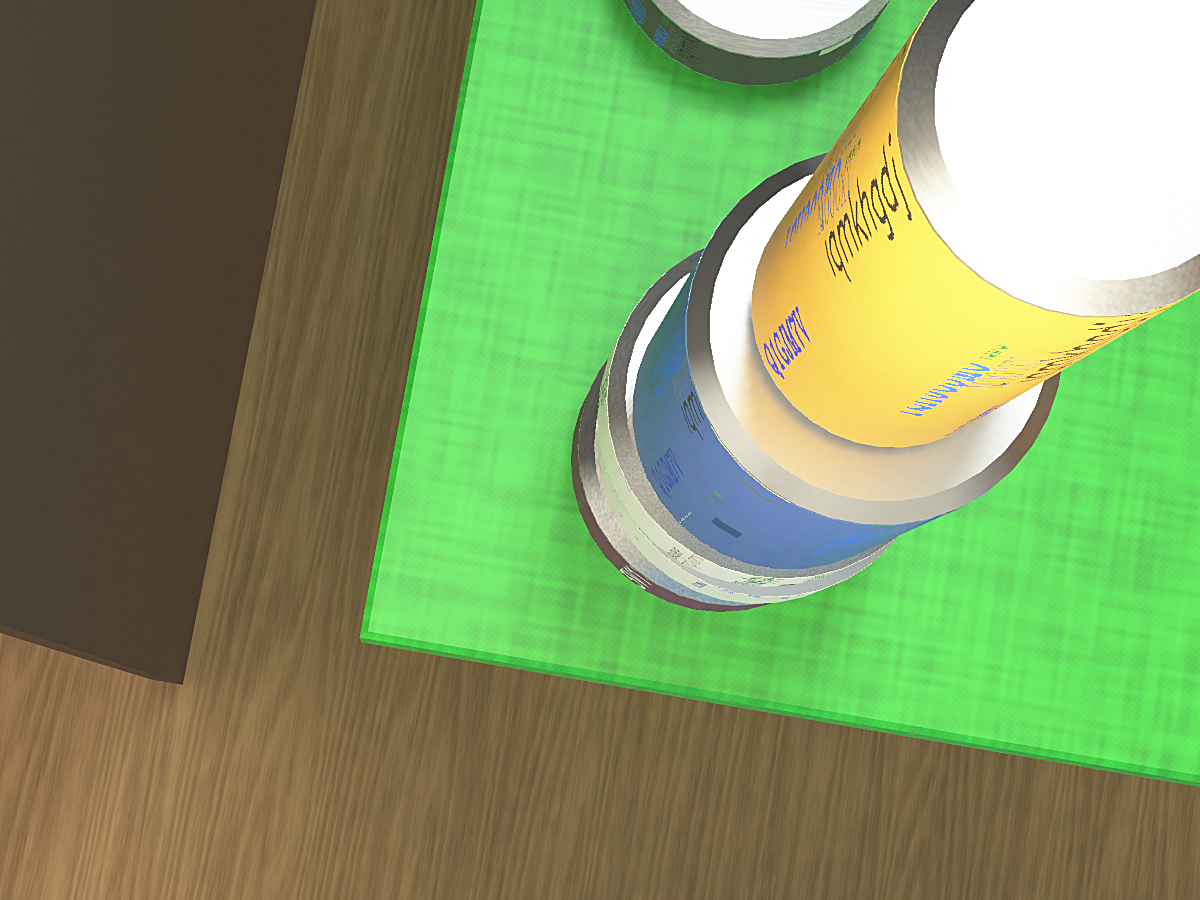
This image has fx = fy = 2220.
* **3D distance between the can at column 988, row 215 and point column 688, row 27:** 34.4 centimetres
* **farther from viewpoint the can at column 988, row 215 vs point column 651, row 189:** point column 651, row 189
* **point column 1175, row 418 / point column 611, row 372 distance:** 20.3 centimetres
* **dist point column 605, row 556 to point column 651, row 189:** 10.9 centimetres
* **real distance point column 778, row 293 to point column 783, row 44:** 24.8 centimetres
* **point column 1175, row 418 distance from lens:** 65.1 centimetres
* **point column 783, row 44 depth:** 62.1 centimetres
